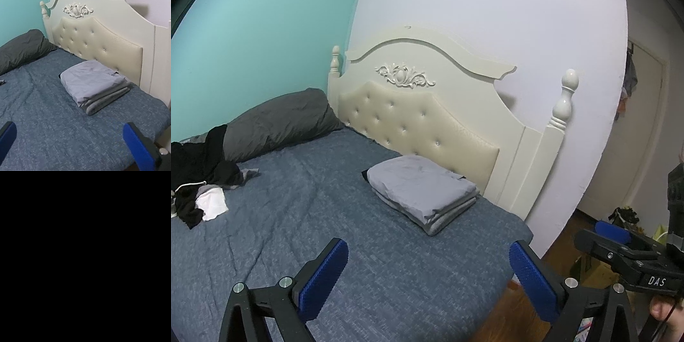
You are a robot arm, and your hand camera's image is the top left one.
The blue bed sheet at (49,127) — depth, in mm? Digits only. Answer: 532
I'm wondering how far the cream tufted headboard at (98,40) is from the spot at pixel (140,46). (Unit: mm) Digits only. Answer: 292
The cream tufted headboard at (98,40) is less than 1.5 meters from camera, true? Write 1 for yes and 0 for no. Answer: 1
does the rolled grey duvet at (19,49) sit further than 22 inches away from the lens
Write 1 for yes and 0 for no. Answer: 1
